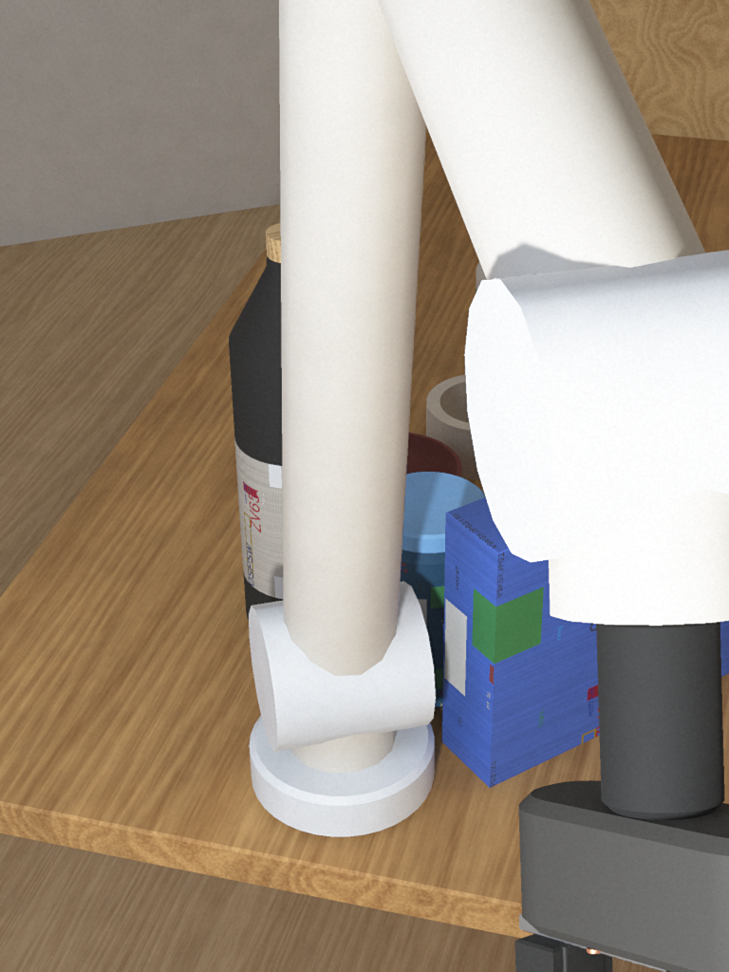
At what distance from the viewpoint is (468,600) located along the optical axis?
1.078 metres

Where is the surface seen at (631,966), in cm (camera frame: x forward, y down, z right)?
(207.8, 58.3, 32.4)

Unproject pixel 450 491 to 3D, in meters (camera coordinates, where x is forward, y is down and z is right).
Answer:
(1.164, 0.004, 0.058)

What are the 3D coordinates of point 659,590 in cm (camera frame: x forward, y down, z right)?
(53.2, 3.3, 9.2)

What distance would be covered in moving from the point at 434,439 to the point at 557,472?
909mm

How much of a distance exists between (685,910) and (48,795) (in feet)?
2.218

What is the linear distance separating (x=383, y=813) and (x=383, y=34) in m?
0.525

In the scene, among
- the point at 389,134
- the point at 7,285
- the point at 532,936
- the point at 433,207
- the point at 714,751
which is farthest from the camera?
the point at 7,285

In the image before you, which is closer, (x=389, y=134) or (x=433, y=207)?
(x=389, y=134)

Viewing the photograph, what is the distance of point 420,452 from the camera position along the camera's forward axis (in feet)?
4.694

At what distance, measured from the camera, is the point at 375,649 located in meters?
1.042

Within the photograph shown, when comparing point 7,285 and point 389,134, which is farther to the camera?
point 7,285

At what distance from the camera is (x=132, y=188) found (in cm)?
386.3

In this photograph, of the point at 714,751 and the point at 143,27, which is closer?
the point at 714,751

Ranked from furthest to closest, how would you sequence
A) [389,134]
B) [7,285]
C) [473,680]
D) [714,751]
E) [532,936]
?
[7,285]
[473,680]
[389,134]
[532,936]
[714,751]

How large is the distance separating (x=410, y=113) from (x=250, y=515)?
1.573 ft

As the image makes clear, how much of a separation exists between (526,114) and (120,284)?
3.155m

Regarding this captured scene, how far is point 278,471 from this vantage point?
118.4 centimetres

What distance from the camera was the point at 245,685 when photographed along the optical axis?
4.020ft

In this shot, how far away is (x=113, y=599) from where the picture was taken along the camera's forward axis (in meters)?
1.314

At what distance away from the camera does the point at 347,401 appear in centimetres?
90.0

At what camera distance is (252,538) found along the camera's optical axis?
1232 millimetres

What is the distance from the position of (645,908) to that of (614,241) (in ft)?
0.702
